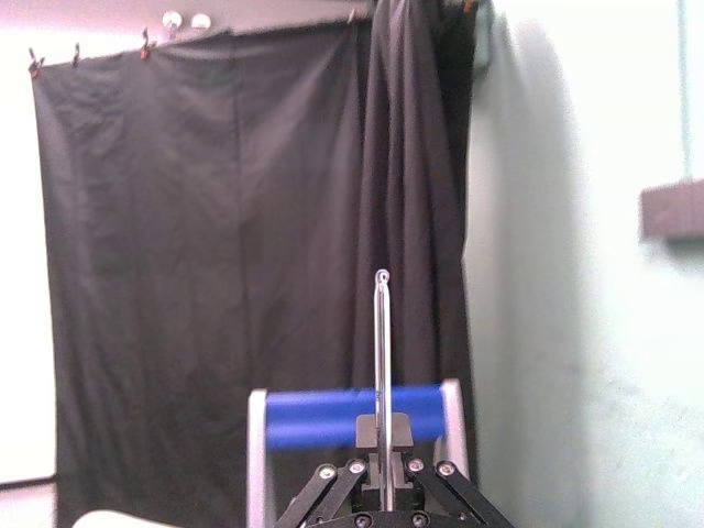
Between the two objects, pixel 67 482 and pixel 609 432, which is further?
pixel 67 482

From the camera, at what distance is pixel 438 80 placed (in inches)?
42.08

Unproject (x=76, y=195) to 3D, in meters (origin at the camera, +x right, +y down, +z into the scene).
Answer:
(-0.936, -0.254, 1.437)

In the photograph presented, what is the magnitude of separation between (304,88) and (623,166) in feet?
2.980

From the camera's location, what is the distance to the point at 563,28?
965 millimetres

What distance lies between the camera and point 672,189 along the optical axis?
2.200ft

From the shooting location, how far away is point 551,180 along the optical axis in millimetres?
1024

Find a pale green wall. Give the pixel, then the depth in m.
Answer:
(594, 330), 0.903 m

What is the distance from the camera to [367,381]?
1.128 m

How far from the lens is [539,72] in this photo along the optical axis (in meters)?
1.054

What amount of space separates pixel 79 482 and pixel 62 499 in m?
0.068

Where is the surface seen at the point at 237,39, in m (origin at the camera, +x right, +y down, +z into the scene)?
(-0.375, -0.731, 1.353)

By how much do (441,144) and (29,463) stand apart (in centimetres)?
159.4

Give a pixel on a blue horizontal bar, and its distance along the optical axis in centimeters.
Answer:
(318, 416), 61.1 centimeters

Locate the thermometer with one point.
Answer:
(383, 352)

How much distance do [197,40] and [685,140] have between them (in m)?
1.347

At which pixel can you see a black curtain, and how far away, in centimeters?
[219, 275], 134.1 centimeters

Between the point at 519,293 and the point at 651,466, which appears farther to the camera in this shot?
the point at 519,293

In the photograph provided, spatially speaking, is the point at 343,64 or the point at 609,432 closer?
the point at 609,432

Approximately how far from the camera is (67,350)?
140.3 cm

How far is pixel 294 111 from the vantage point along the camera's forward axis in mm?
1320
